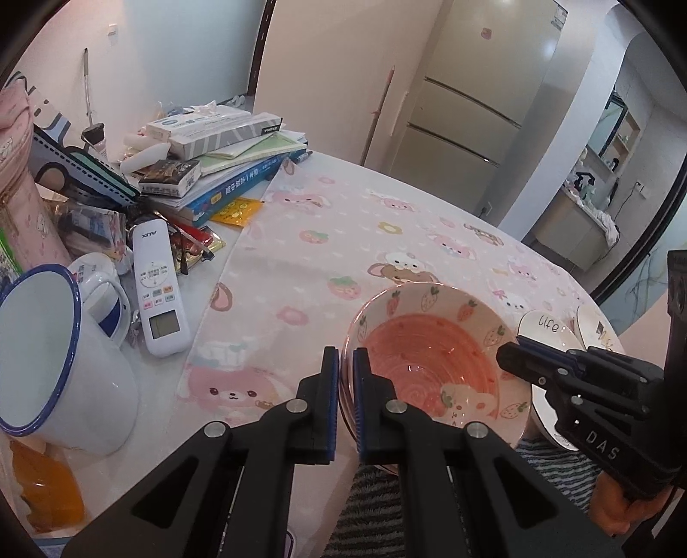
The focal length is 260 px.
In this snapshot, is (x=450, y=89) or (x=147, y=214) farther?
(x=450, y=89)

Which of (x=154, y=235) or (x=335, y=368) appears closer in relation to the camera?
(x=335, y=368)

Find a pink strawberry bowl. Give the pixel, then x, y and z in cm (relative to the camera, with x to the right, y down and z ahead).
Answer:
(429, 356), at (6.0, 4.8, 17.1)

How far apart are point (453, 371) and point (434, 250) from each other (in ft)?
0.73

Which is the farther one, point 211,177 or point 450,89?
point 450,89

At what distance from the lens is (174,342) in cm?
16.7

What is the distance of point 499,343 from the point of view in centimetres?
14.8

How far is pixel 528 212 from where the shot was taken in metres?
1.26

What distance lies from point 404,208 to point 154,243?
357mm

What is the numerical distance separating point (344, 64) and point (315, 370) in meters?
1.65

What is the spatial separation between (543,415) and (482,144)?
122.1cm

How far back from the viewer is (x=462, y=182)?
116.2 centimetres

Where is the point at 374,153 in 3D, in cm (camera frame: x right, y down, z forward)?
(18.9, -77.1, 138.0)

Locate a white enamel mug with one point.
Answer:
[56, 356]

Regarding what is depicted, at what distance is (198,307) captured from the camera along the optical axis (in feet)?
0.68

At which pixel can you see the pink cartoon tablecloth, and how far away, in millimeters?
[343, 240], 313 millimeters

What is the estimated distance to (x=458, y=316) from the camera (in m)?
0.17

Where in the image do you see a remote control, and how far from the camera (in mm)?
(158, 292), 180 mm

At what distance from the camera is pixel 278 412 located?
0.244 feet

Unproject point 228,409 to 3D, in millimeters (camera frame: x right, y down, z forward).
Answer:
(-82, 88, 162)

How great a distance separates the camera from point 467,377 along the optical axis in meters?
0.16
